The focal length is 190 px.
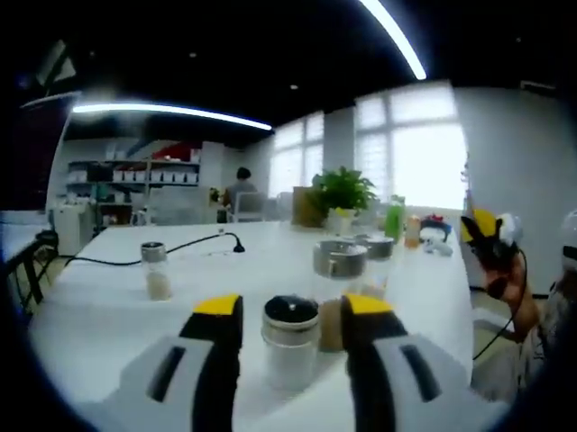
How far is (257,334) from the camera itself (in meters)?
0.197

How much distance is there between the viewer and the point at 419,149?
1.956 m

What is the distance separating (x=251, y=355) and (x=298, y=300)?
10.2 centimetres

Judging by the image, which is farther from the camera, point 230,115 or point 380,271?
point 230,115

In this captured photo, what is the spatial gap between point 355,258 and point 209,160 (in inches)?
209.96

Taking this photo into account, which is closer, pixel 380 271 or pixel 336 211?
pixel 380 271

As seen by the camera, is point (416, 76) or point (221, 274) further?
point (416, 76)

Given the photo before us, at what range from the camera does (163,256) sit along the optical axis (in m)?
0.237

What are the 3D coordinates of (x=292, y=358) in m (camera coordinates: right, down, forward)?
(-0.001, 0.108, 0.110)

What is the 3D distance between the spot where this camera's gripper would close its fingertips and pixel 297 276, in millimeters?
284

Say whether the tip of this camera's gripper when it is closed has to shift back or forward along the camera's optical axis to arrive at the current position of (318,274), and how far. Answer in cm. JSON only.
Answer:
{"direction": "forward", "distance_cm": 5.3}

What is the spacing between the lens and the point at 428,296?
26.8 cm

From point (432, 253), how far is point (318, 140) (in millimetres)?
3145

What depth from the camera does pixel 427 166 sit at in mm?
1889

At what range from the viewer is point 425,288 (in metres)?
0.304

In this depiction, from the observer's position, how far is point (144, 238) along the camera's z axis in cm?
54.8

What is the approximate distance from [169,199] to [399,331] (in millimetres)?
1571

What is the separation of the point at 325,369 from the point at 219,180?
5262 millimetres

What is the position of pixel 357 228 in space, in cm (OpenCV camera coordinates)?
(39.7, 9.0, 112.3)

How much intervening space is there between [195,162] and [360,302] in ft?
17.209

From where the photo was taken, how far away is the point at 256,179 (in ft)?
16.464

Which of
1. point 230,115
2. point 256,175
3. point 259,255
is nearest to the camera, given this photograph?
point 259,255

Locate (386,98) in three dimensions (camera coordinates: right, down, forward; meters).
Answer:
(1.408, -1.747, 2.216)

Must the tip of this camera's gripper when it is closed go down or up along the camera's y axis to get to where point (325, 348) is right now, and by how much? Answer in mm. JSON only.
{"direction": "down", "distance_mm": 101}

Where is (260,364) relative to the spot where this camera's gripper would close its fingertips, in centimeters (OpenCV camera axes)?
(-3.2, 10.5, 2.3)

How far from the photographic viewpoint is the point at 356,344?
6.5cm

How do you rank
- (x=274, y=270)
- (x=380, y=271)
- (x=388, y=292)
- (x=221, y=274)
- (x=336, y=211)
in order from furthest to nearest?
(x=336, y=211) > (x=274, y=270) > (x=221, y=274) > (x=388, y=292) > (x=380, y=271)
